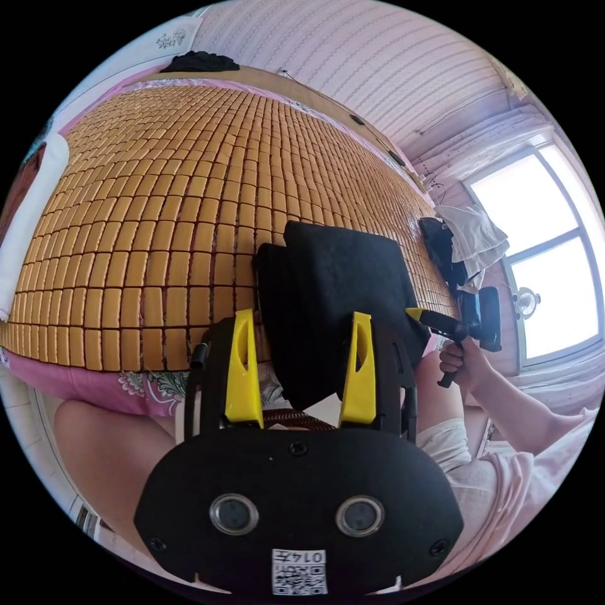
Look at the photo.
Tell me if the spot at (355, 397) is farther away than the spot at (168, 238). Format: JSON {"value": false}
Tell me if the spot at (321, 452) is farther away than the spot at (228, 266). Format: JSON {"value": false}
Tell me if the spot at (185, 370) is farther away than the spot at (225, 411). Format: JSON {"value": true}
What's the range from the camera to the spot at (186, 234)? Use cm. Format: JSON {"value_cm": 17.4}
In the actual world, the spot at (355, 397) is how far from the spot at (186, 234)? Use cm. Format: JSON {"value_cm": 23.2}
